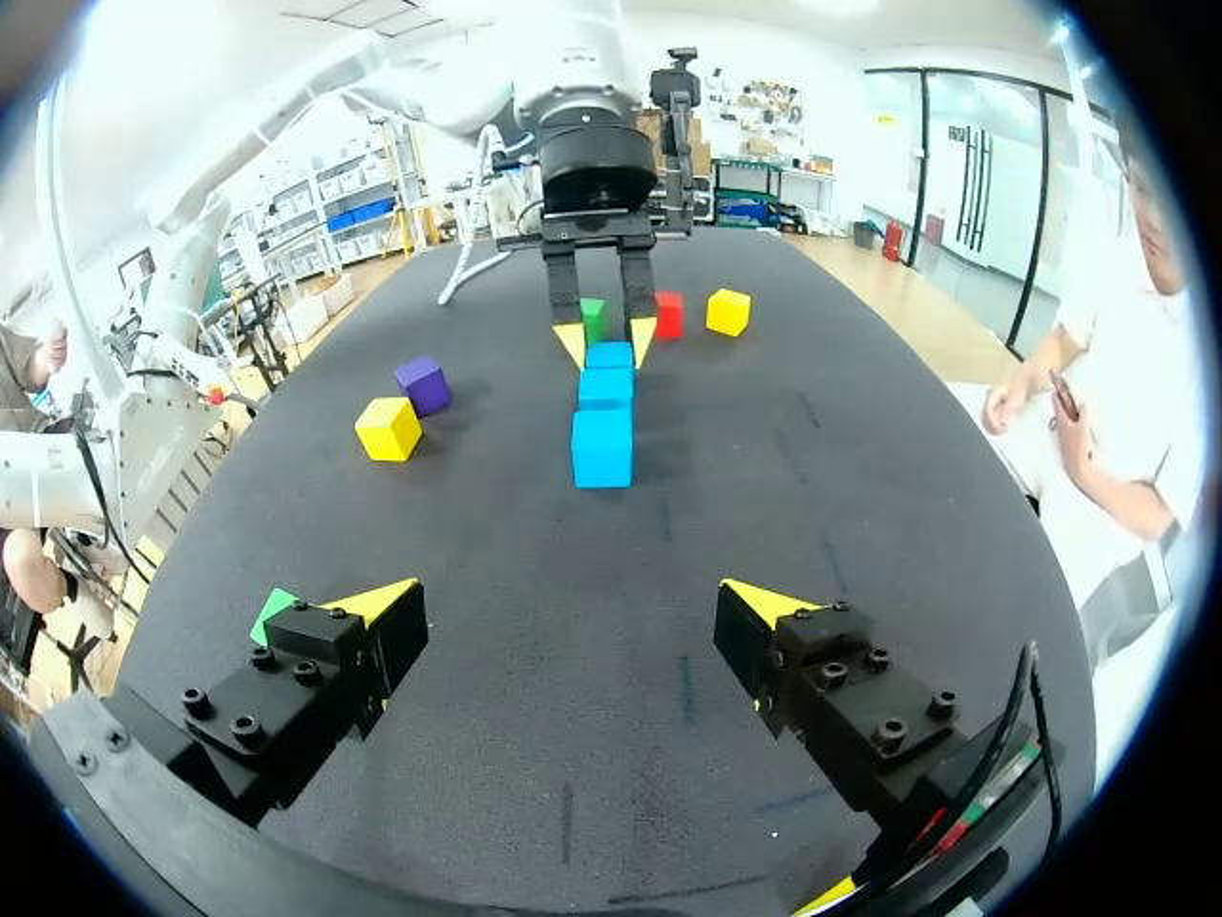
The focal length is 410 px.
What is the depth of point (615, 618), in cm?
16.2
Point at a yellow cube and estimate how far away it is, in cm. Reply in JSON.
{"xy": [388, 428], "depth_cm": 22.6}
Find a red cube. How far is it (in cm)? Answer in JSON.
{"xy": [669, 300], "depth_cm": 32.3}
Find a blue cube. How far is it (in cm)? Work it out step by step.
Position in the image: (600, 430)
Edges: (601, 411), (601, 488)
Apparent size = 488 - 411 = 77 px
Actual size: about 4.1 cm
Distance = focal length * actual size / apparent size = 410 * 4.1 / 77 = 21.8 cm
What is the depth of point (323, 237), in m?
3.225
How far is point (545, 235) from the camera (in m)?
0.241
